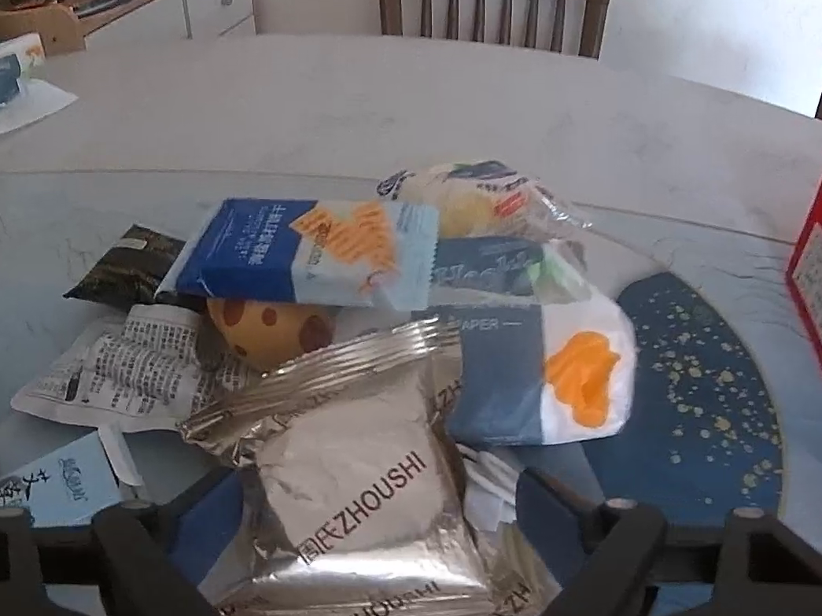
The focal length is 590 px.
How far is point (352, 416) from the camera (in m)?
0.17
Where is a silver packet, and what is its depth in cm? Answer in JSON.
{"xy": [365, 494], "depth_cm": 15.9}
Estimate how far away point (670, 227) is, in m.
0.31
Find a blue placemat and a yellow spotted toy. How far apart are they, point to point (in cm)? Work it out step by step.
Blue placemat: at (710, 401), depth: about 22.3 cm
Yellow spotted toy: at (270, 329), depth: about 20.4 cm
Offset in the image plane: about 18.2 cm
Depth offset = 22.3 - 20.4 = 1.9 cm
Total distance = sqrt(offset in the image plane^2 + depth offset^2) = sqrt(18.2^2 + 1.9^2) = 18.3 cm
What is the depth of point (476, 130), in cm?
39.3
